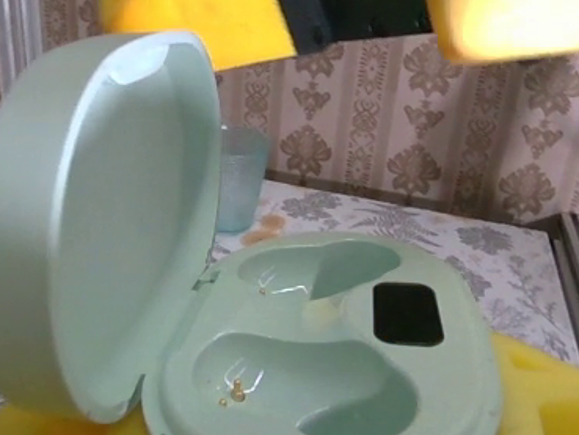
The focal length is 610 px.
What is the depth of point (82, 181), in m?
0.067
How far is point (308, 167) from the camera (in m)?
0.807
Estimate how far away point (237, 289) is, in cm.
8.3
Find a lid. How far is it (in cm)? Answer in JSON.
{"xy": [94, 206], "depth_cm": 7.0}
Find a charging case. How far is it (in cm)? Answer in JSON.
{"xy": [309, 374], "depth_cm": 6.9}
